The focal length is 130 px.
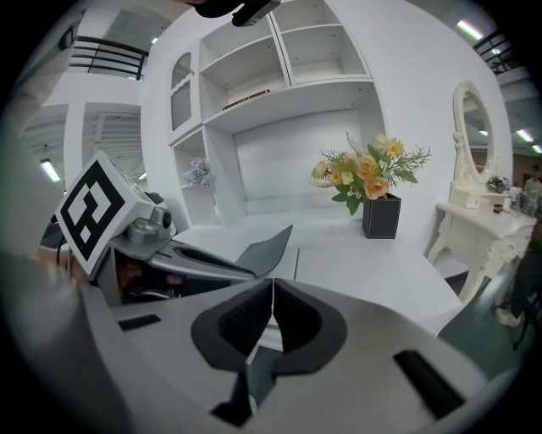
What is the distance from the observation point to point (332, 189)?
2.078 ft

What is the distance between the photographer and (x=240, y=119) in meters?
0.509

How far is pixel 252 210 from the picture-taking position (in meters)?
0.794

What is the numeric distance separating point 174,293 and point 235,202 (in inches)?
25.88

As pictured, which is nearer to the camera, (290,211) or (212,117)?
(212,117)

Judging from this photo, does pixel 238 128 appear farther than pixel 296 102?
Yes

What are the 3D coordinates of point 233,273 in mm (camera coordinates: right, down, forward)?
(-40, 55, 116)

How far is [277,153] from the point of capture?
0.659 m

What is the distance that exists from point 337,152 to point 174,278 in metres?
0.731

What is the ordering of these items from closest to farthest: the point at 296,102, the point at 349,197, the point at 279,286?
the point at 279,286 < the point at 349,197 < the point at 296,102

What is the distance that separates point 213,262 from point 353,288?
0.780 feet

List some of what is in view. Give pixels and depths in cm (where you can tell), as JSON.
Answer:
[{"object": "dark square vase", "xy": [380, 218], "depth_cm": 29.1}, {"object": "oval mirror", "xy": [474, 118]}]

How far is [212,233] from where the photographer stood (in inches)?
22.56

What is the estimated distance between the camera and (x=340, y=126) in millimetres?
518

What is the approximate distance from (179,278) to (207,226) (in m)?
0.672

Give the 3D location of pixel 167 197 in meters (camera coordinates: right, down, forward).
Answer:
(-1.137, -0.202, 1.122)

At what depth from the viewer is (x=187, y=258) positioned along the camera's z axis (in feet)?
0.337

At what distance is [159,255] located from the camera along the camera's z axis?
0.079m
